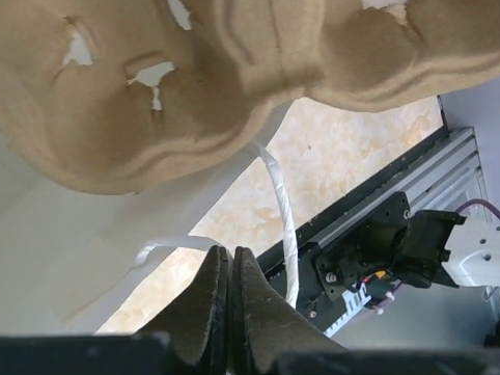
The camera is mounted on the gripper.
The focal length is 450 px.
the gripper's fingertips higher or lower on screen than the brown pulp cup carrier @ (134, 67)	lower
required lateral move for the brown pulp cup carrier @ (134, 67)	left
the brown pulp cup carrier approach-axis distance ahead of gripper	8 centimeters
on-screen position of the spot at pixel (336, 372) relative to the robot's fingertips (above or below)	below
